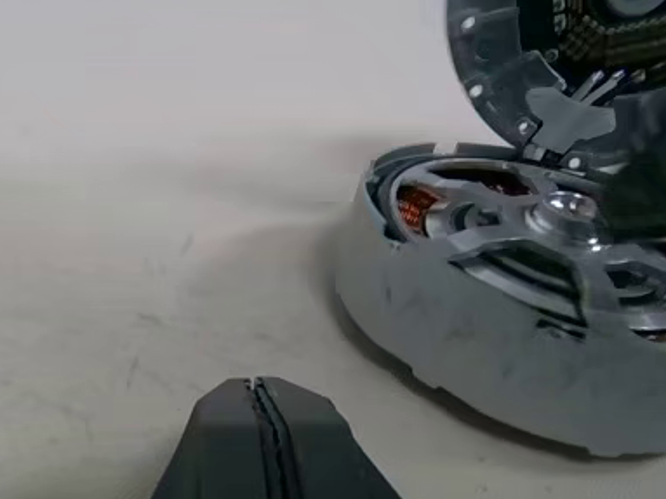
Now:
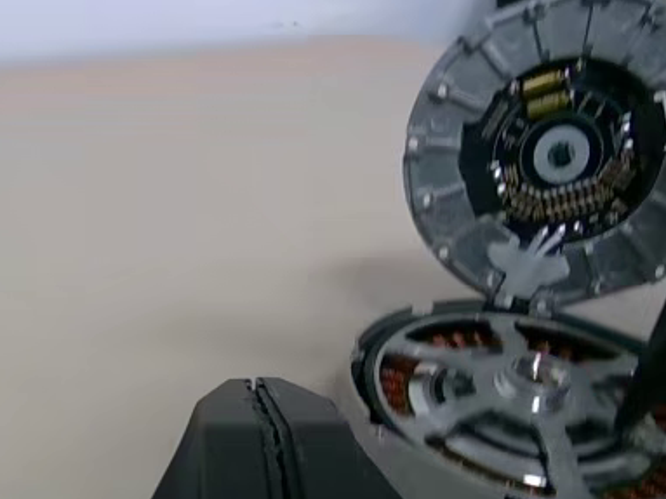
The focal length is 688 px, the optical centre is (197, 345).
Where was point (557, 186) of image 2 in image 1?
[626, 21]
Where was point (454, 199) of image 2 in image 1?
[502, 26]
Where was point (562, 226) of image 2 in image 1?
[620, 72]
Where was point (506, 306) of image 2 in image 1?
[537, 159]
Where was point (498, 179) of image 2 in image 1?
[558, 6]
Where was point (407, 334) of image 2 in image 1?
[428, 169]
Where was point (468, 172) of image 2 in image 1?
out of view
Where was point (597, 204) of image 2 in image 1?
out of view
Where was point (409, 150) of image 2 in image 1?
out of view
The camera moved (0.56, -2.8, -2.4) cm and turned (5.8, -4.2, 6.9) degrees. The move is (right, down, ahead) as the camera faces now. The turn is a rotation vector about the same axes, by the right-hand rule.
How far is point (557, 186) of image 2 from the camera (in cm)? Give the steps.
In image 1: (626, 21)
Lens distortion: too large to triangulate
Estimated depth ≈ 17.9 cm
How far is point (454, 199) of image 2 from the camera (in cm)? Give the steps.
In image 1: (502, 26)
Lens distortion: small
Corrected for the turn = (502, 26) rotated by (-5.8, 4.2, -6.9) degrees = (513, 62)
Parallax in y = 62 - 199 = -137 px
Pixels from centre = 62 - 345 = -283 px
Depth = (focal length · move down - pixels from centre · move ahead) / parallax = (688 · (-2.8) - (-283) · (-2.4)) / (-137) = (-1926.4 - 679.2) / (-137) = -2605.6 / (-137) = 19.0 cm
